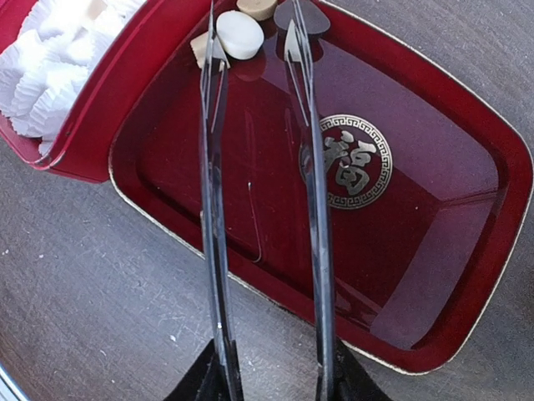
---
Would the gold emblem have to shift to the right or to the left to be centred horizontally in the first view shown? left
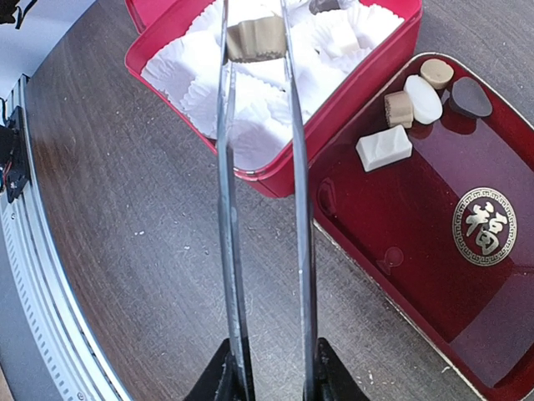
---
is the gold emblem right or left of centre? right
